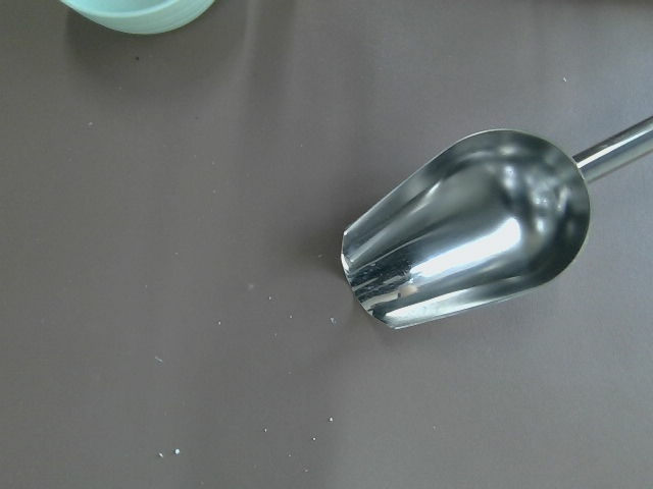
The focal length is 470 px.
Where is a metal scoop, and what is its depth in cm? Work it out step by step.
Location: (481, 235)
Opposite edges: (480, 133), (526, 289)
Apparent span = √((526 − 480)² + (289 − 133)²) = 163 px
Actual span ≈ 9.6 cm
Depth = focal length × actual span ÷ apparent span = 470 × 9.6 ÷ 163 = 27.7 cm
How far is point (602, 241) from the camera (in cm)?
30.2
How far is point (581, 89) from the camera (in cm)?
31.4
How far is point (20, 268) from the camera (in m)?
0.328
